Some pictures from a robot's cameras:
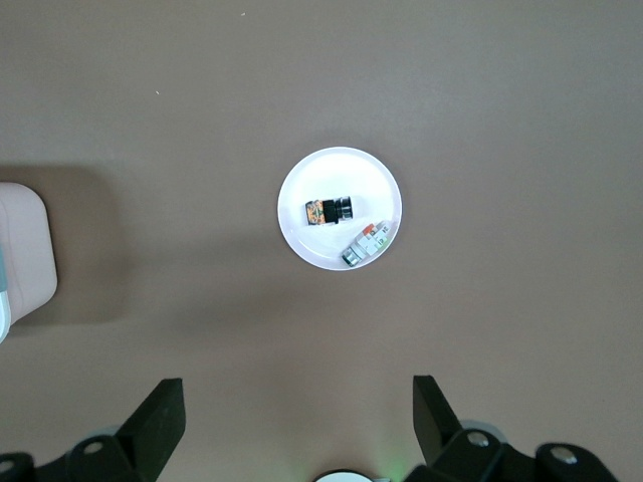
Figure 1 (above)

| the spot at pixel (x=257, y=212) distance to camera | 60cm. |
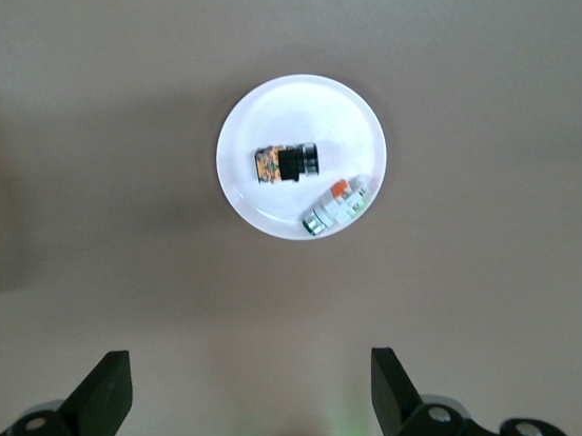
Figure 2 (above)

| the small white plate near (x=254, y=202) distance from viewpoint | 47cm. |
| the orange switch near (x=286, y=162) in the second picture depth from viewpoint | 43cm. |
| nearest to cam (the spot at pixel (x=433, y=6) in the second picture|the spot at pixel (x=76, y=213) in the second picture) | The spot at pixel (x=433, y=6) in the second picture. |
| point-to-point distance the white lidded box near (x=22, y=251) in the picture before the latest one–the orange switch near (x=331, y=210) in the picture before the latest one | 43cm. |
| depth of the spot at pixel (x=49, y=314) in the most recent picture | 53cm. |
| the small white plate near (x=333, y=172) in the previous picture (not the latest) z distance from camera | 58cm. |
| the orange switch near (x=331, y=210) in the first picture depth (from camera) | 57cm. |
